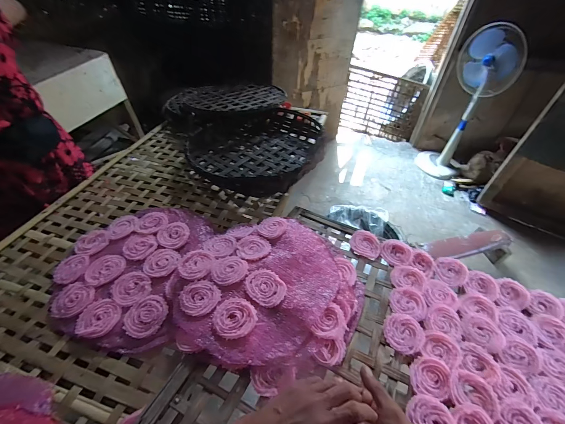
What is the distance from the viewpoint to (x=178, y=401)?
16.82 inches

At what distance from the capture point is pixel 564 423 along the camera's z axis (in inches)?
16.83

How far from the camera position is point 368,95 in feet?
7.703

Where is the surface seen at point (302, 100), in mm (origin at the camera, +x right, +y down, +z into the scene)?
(151, -844, 2041)

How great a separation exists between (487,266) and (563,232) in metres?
0.485

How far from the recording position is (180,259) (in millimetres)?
608

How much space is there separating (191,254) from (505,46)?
1992 mm

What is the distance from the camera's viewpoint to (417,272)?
2.009ft

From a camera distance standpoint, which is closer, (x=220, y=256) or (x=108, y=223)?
(x=220, y=256)

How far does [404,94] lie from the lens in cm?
226.2

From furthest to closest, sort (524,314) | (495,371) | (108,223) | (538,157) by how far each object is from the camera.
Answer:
(538,157)
(108,223)
(524,314)
(495,371)

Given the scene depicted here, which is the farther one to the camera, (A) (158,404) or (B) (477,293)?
(B) (477,293)

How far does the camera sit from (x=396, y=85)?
2.257 m

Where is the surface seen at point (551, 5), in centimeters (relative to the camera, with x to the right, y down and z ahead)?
(166.7, -128.0, 167.4)

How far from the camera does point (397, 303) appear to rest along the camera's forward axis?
0.561m

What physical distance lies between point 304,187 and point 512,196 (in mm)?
1366

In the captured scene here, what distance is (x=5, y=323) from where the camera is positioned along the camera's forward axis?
0.532m

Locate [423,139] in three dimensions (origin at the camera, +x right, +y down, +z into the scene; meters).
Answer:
(1.197, -0.617, 2.298)

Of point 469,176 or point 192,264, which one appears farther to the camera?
point 469,176

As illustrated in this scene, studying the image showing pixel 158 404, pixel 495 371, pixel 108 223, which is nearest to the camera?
pixel 158 404

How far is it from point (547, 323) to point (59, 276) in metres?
1.020

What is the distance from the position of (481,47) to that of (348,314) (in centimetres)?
200.5

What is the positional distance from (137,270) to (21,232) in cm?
35.2
